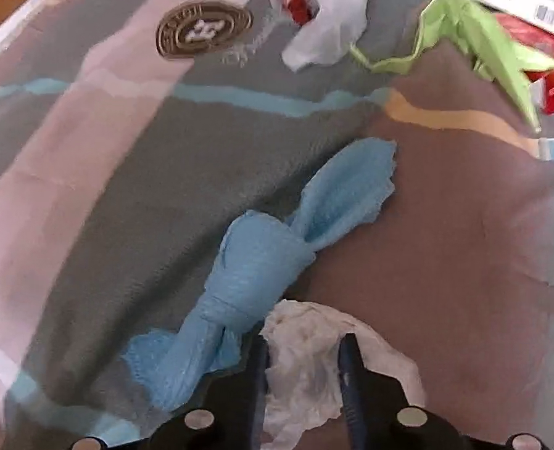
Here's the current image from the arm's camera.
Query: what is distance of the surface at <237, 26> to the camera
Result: ~27.1 centimetres
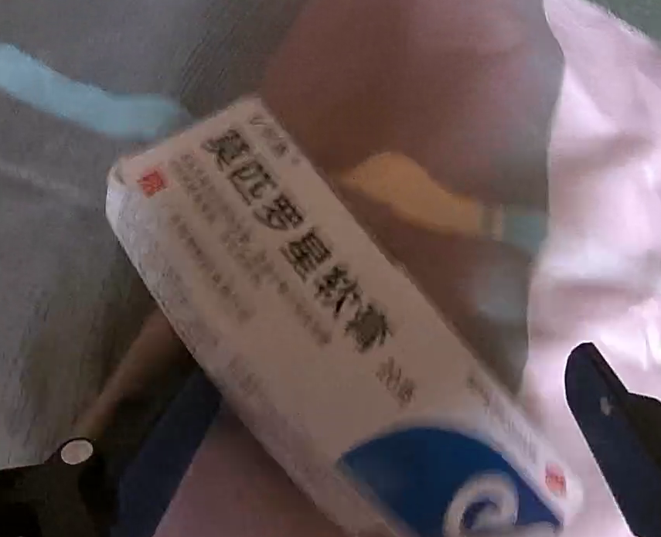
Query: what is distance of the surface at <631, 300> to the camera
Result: ~14.4 centimetres
